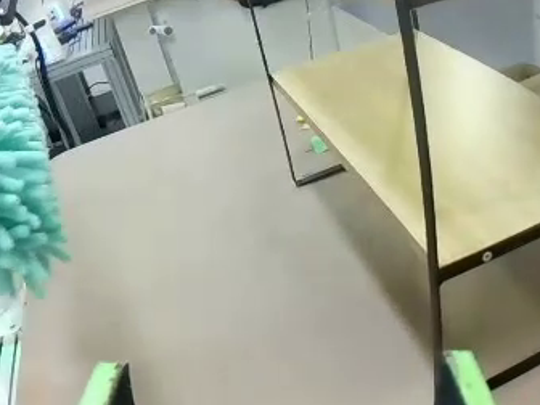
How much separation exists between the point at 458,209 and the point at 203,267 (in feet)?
1.19

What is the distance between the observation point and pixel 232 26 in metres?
4.45

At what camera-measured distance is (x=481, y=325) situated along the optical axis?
1.679ft

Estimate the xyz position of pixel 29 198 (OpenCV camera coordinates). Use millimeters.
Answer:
(-130, -2, 296)

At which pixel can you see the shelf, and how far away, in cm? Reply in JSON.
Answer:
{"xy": [463, 132], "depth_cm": 48.2}

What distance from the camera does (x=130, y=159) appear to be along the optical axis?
0.96 metres

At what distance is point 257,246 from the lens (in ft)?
2.25

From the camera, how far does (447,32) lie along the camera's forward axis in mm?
3139

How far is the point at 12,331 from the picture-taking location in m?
0.87

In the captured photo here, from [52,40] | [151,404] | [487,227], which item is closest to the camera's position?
[487,227]

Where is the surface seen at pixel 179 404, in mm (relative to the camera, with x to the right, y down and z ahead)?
(-85, 191, 521)

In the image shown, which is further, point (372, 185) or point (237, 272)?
point (237, 272)

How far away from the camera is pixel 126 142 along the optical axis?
40.09 inches

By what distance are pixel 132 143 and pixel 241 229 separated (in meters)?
0.38

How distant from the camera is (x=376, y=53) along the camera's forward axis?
2.194 feet

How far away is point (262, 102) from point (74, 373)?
1.985 feet

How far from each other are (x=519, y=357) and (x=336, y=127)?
10.65 inches

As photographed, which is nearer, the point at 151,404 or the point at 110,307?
the point at 151,404
